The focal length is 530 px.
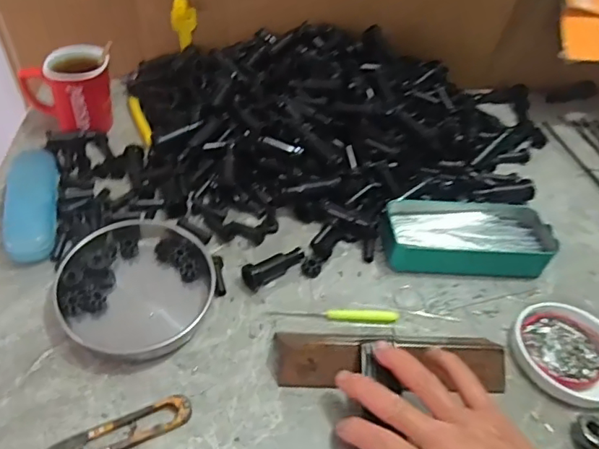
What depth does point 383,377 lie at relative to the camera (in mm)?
429

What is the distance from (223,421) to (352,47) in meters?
0.480

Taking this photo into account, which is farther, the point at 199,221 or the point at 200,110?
the point at 200,110

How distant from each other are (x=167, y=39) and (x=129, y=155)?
0.221m

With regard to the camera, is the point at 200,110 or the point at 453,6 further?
the point at 453,6

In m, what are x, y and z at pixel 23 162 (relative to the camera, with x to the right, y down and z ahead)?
(-0.307, -0.068, 0.542)

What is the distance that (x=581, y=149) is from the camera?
73.3 cm

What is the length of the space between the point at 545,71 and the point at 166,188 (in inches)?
22.61

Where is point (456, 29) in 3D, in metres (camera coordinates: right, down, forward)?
(0.209, -0.268, 0.741)

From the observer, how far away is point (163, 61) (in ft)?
2.354

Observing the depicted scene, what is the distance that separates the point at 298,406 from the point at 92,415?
16.1 cm

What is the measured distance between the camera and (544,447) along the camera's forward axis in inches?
17.67

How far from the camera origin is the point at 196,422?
0.410 m

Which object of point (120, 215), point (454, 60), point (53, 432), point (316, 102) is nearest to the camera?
point (53, 432)

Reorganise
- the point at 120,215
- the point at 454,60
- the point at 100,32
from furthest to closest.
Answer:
the point at 454,60 > the point at 100,32 > the point at 120,215

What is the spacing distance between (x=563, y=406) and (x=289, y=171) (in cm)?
32.1

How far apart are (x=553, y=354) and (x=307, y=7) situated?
49.8 centimetres

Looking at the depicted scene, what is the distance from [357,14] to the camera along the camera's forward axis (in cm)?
72.6

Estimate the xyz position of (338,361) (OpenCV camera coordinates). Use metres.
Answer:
(0.028, 0.108, 0.439)

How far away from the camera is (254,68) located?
68.3 centimetres

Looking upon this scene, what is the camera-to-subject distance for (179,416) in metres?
0.406

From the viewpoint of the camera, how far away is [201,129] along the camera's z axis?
1.950ft

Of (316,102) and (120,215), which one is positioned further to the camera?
(316,102)
